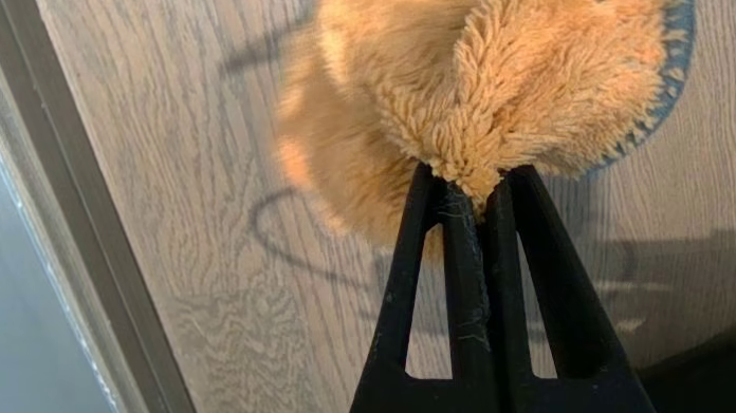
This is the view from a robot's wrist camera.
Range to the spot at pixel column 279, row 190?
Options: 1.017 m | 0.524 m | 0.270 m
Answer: 0.524 m
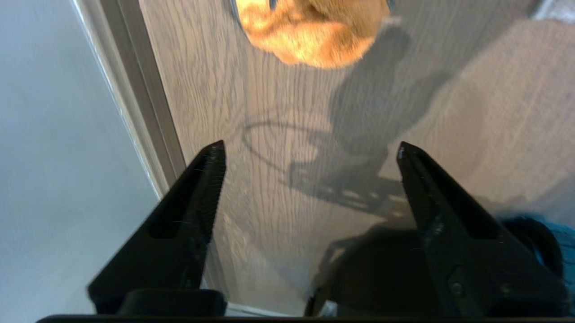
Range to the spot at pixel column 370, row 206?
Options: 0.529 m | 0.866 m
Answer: 0.529 m
